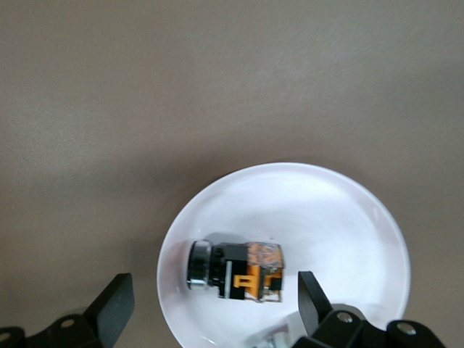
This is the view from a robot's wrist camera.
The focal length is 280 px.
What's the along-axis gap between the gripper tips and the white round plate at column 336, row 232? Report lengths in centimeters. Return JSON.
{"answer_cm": 5.1}

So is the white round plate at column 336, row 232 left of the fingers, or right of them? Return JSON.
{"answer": "right"}

